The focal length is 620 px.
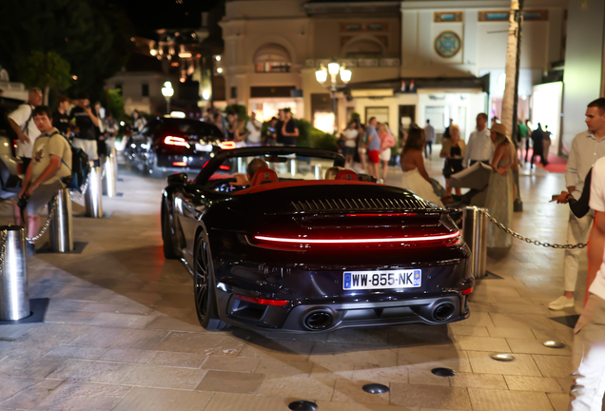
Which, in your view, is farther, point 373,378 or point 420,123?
point 420,123

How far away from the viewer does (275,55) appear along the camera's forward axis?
47688 mm

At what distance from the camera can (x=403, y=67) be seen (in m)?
42.1

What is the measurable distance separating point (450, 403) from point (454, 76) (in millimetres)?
40074

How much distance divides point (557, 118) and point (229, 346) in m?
30.0

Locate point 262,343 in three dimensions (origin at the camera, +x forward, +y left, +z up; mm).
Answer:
(4617, 301, -1030)

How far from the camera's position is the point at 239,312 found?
430 centimetres

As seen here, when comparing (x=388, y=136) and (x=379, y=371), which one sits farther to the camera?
(x=388, y=136)

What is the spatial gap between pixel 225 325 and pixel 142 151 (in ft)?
41.6

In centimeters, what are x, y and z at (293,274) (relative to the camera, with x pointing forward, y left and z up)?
(400, 6, -45)

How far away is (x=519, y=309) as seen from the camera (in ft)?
18.6

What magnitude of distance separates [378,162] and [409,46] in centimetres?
2638

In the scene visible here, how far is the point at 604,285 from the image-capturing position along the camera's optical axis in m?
2.65

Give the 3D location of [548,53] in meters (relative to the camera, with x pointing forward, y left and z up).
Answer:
(40.66, -16.12, 9.94)

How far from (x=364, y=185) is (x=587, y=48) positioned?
27.1 m

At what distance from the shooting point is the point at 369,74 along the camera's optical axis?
1714 inches

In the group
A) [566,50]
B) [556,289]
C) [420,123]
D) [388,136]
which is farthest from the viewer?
[420,123]

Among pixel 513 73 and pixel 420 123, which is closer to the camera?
pixel 513 73

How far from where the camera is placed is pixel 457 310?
436 centimetres

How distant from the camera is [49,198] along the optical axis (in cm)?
780

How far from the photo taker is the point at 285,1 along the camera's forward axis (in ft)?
151

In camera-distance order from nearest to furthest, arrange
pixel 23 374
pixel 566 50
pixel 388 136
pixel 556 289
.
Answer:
pixel 23 374 < pixel 556 289 < pixel 388 136 < pixel 566 50

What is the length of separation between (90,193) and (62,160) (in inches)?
116
